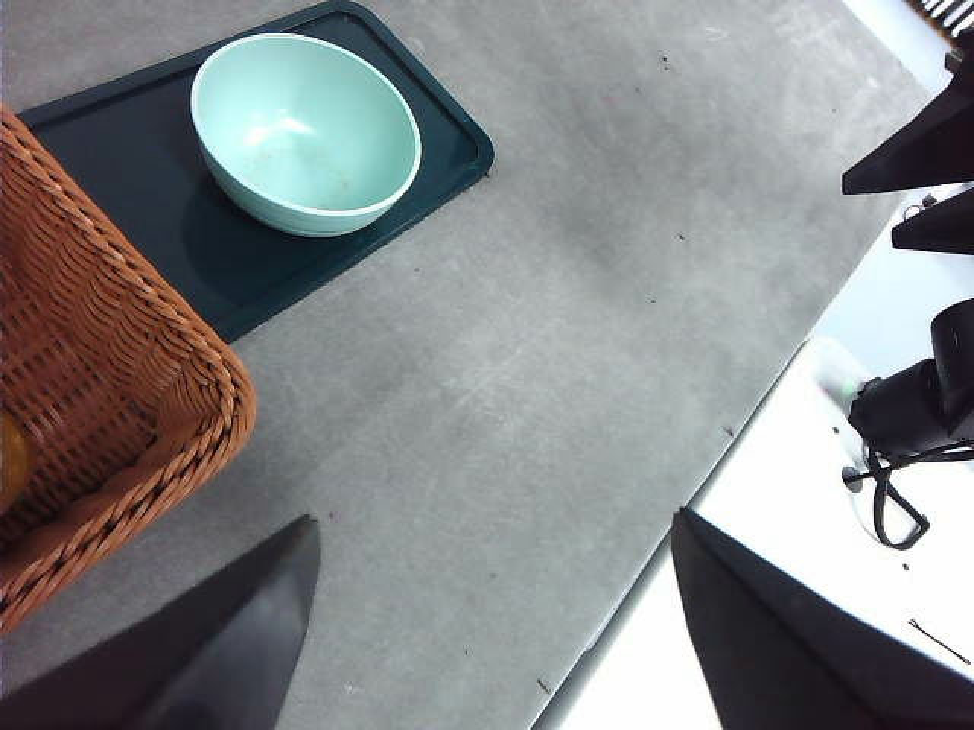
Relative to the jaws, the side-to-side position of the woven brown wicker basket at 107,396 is eighteen centimetres to the left.
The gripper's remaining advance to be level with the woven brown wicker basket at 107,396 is nineteen centimetres.
